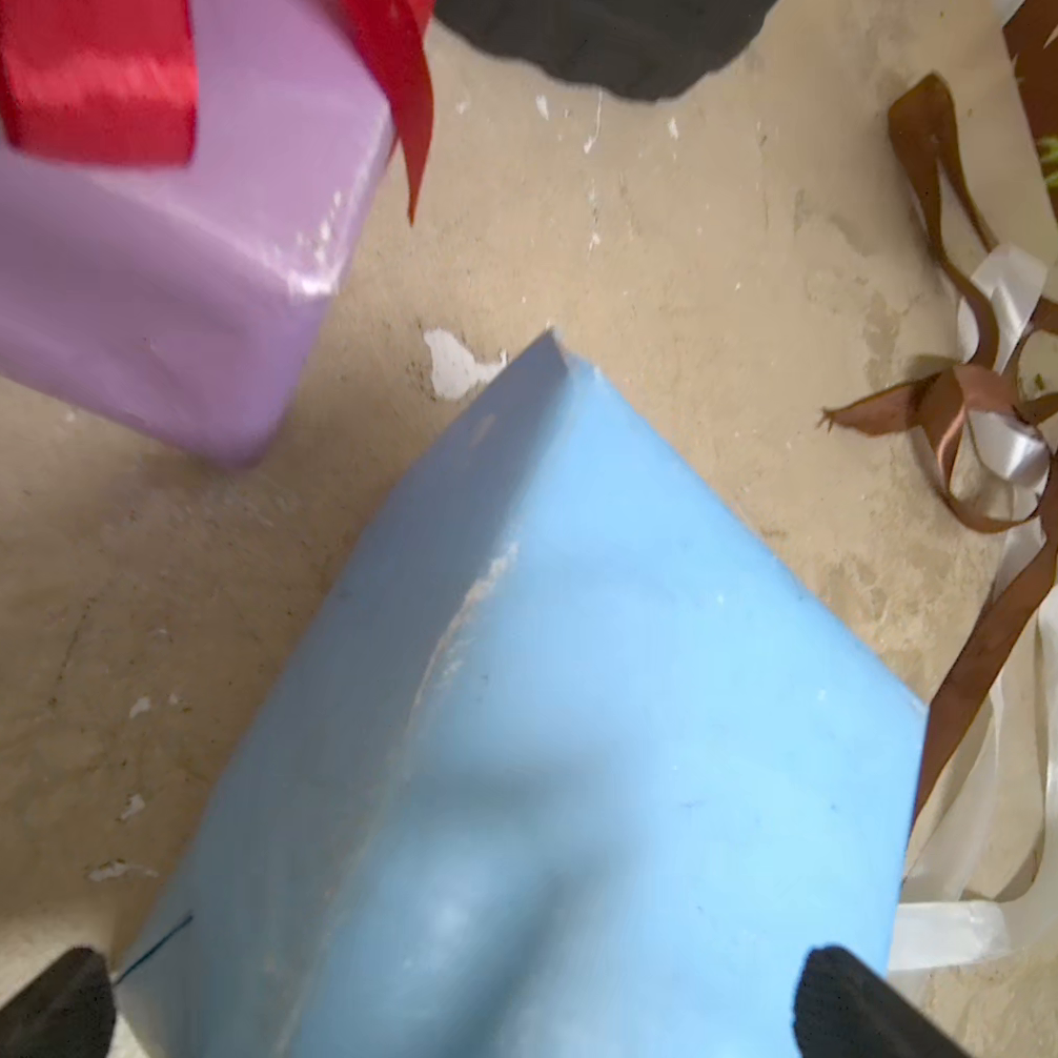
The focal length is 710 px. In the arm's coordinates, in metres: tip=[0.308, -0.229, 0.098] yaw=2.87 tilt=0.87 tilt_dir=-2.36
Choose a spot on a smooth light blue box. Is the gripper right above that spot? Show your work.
Smooth light blue box: pixel (565, 792)
Spot straight below the gripper: (443, 980)
Error right in the picture ~ 0.022 m
Error up in the picture ~ 0.024 m
Picture right, in the arm's axes = (cos(yaw), sin(yaw)) = (cos(2.87), sin(2.87)) = (-0.963, 0.268)
Picture up, in the arm's axes = (-sin(yaw), cos(yaw)) = (-0.268, -0.963)
Move = error right * picture right + error up * picture up = 0.022 * (-0.963, 0.268) + 0.024 * (-0.268, -0.963) = (-0.028, -0.017) m
Goal = tip + move = (0.308, -0.229) + (-0.028, -0.017) = (0.280, -0.246) m
Length of the move = sqrt((-0.028)**2 + (-0.017)**2) = 0.033 m
Lined up (within 0.02 m)? 0.033 >= 0.02, so no
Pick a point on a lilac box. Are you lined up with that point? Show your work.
Lilac box: pixel (137, 288)
Spot straight below the gripper: (443, 980)
Error right in the picture ~ -0.048 m
Error up in the picture ~ 0.098 m
Picture right, in the arm's axes = (cos(yaw), sin(yaw)) = (cos(2.87), sin(2.87)) = (-0.963, 0.268)
Picture up, in the arm's axes = (-sin(yaw), cos(yaw)) = (-0.268, -0.963)
Move = error right * picture right + error up * picture up = -0.048 * (-0.963, 0.268) + 0.098 * (-0.268, -0.963) = (0.020, -0.107) m
Goal = tip + move = (0.308, -0.229) + (0.020, -0.107) = (0.328, -0.336) m
Length of the move = sqrt(0.020**2 + (-0.107)**2) = 0.109 m
Lined up (within 0.02 m)? 0.109 >= 0.02, so no
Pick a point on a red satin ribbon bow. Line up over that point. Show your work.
Red satin ribbon bow: pixel (87, 52)
Spot straight below the gripper: (443, 980)
Error right in the picture ~ -0.057 m
Error up in the picture ~ 0.099 m
Picture right, in the arm's axes = (cos(yaw), sin(yaw)) = (cos(2.87), sin(2.87)) = (-0.963, 0.268)
Picture up, in the arm's axes = (-sin(yaw), cos(yaw)) = (-0.268, -0.963)
Move = error right * picture right + error up * picture up = -0.057 * (-0.963, 0.268) + 0.099 * (-0.268, -0.963) = (0.028, -0.111) m
Goal = tip + move = (0.308, -0.229) + (0.028, -0.111) = (0.336, -0.340) m
Length of the move = sqrt(0.028**2 + (-0.111)**2) = 0.114 m
Already lined up (within 0.02 m)? 0.114 >= 0.02, so no
